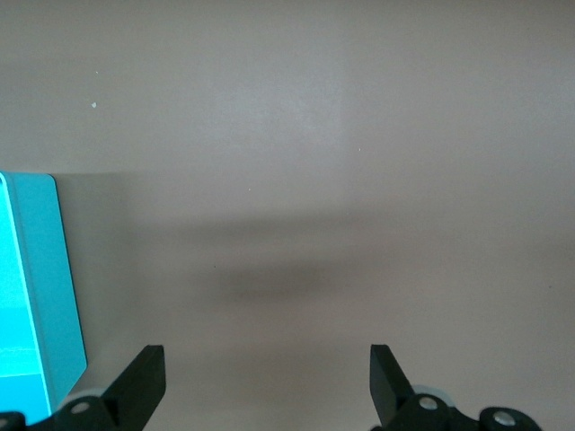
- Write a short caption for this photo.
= Bright container beside an open gripper
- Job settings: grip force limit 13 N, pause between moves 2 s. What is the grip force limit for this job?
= 13 N
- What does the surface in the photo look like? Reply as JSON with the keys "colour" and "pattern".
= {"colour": "grey", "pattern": "plain"}
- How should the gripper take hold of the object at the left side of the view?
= Move left until the whole blue container is in view, then grip it gently by one of its walls.
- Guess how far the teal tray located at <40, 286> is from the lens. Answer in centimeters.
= 42.8
